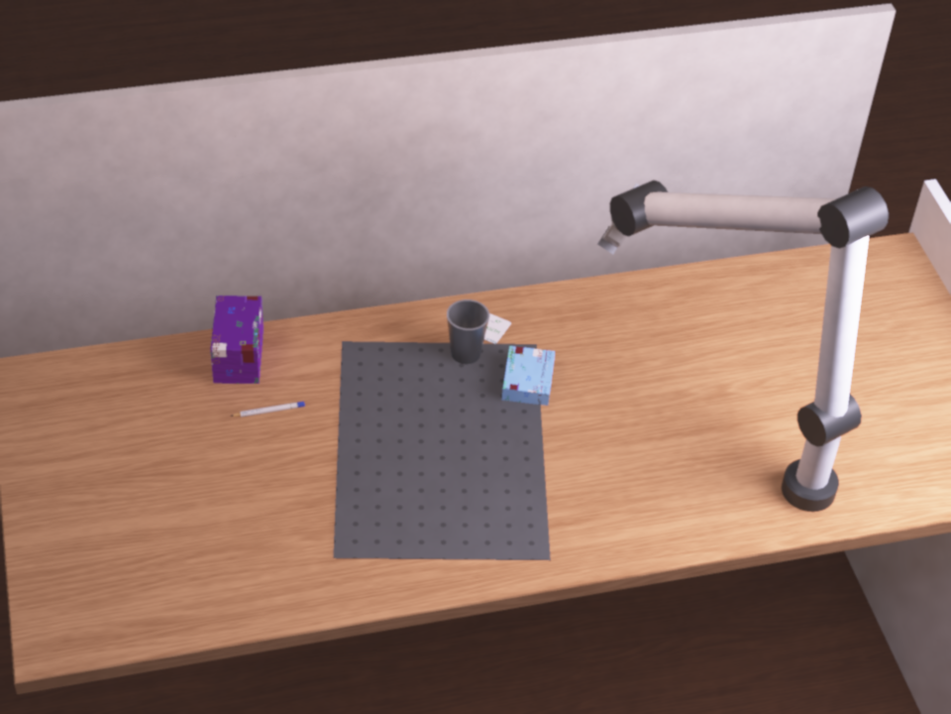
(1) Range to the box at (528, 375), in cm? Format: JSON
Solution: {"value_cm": 269}
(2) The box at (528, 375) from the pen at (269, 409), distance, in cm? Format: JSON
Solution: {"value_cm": 39}
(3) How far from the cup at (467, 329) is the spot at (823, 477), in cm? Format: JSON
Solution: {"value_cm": 57}
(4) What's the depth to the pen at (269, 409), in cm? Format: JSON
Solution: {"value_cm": 265}
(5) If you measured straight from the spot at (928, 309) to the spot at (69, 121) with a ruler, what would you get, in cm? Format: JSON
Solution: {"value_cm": 139}
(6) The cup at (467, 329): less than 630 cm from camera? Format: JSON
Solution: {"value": true}
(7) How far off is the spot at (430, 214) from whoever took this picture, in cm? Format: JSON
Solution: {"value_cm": 307}
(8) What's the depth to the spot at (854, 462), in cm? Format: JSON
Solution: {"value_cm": 264}
